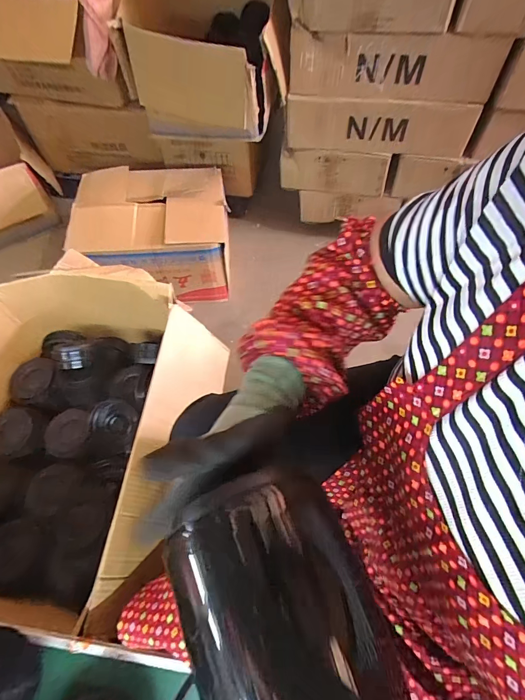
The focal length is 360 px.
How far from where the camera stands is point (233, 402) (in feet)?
0.977

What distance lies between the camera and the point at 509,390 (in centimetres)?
22.7

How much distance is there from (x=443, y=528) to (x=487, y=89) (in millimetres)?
1505

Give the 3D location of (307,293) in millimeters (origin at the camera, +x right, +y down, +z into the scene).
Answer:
(46, -57, 357)

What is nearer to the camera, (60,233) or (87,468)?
(87,468)

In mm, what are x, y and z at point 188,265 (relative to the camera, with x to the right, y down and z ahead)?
(-300, -340, 1431)

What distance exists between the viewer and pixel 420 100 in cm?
124.3

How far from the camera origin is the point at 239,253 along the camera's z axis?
5.621 ft

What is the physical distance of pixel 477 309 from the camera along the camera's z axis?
251 millimetres

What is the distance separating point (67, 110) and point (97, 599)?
195.2cm

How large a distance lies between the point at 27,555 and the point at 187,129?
4.866 ft

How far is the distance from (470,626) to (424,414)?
0.146 m

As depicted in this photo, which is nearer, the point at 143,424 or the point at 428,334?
the point at 428,334

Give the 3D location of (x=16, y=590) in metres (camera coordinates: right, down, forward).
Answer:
(-0.473, 0.463, 0.685)

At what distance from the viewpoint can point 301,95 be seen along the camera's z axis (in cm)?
139.7

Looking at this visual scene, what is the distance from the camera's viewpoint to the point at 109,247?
1.462 metres

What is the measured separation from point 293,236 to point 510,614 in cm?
181.3

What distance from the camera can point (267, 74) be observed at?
4.010 ft

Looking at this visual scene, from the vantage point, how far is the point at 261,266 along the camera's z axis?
1.713m

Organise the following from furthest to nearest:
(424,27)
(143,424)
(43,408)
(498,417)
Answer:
(424,27) → (43,408) → (143,424) → (498,417)

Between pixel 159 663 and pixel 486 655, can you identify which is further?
pixel 159 663

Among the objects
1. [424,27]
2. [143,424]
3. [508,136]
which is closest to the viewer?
[143,424]

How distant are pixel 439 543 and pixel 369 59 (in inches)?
57.02
